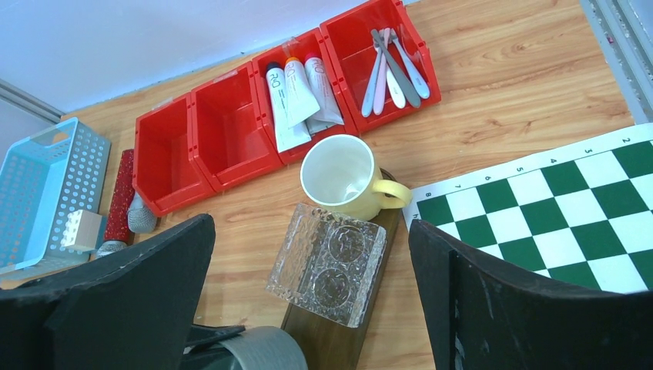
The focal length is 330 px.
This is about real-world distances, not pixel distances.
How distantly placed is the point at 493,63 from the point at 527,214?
0.224 metres

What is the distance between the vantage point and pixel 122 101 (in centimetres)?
77.3

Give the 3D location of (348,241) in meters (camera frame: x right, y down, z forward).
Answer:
(0.025, 0.059, 0.332)

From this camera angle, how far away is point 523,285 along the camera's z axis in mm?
72

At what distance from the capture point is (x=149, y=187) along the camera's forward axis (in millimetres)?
544

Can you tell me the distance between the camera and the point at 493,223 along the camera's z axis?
38.6 cm

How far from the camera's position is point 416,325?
37.6 centimetres

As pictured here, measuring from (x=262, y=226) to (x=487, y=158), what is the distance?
326mm

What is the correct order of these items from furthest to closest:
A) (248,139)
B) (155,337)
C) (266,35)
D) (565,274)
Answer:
(266,35), (248,139), (565,274), (155,337)

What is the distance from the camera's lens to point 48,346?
61 mm

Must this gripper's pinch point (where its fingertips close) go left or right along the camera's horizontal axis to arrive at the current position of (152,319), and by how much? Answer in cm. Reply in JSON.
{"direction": "left", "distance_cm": 4.4}

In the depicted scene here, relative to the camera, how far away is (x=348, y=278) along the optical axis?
320 mm

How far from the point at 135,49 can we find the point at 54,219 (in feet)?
1.201

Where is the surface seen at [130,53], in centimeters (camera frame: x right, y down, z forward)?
(-40.6, -27.3, 69.1)

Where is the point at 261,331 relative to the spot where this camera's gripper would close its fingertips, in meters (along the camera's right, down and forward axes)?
(-0.056, 0.130, 0.180)

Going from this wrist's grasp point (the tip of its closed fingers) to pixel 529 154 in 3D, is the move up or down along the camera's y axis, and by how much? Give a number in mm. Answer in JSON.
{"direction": "up", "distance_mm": 53}

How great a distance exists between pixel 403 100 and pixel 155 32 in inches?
20.46

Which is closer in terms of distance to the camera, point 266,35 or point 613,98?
point 613,98

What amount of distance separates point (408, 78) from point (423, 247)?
386 millimetres

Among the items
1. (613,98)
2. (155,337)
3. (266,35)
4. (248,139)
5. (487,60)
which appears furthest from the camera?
(266,35)

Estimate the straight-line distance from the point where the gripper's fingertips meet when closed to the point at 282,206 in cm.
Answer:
35.7

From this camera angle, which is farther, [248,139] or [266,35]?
[266,35]

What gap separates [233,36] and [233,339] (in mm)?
574

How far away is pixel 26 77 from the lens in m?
0.749

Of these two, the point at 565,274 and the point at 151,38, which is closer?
the point at 565,274

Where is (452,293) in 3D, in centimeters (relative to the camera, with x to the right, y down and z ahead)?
(3.8, 3.2, 9.7)

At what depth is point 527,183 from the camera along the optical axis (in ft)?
1.280
